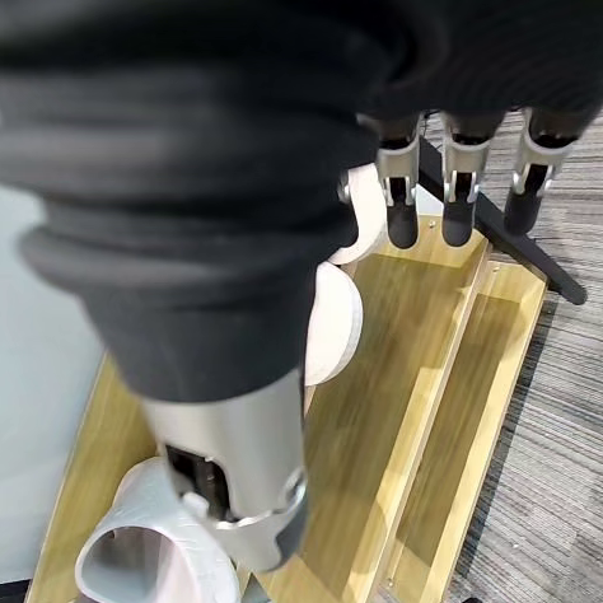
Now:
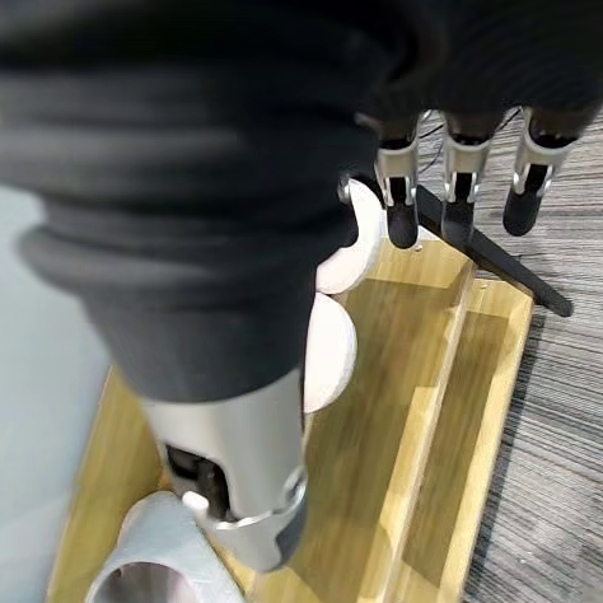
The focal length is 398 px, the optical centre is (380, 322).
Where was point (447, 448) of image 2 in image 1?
[447, 430]
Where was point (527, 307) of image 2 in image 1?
[539, 292]
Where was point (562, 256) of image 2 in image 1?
[580, 241]
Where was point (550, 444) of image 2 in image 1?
[552, 433]
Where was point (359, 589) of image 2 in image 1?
[352, 564]
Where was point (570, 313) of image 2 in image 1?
[583, 301]
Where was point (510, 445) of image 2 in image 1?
[512, 432]
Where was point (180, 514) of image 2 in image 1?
hidden
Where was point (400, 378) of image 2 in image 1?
[404, 357]
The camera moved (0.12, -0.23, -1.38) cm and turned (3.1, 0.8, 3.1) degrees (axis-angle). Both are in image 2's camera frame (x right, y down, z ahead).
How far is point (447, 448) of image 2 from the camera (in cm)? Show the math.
Match in image 1: (447, 430)
Lens distortion: small
Corrected for the turn = (447, 430) rotated by (-3.1, -0.8, -3.1) degrees = (449, 449)
Disparity in x = 449 - 447 = 2 px, too small to triangulate
Depth ≈ 60.9 cm
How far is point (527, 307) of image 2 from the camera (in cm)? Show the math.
Match in image 1: (539, 292)
Lens distortion: small
Corrected for the turn = (539, 292) rotated by (-3.1, -0.8, -3.1) degrees = (531, 305)
Disparity in x = 531 - 527 = 4 px, too small to triangulate
Depth ≈ 59.6 cm
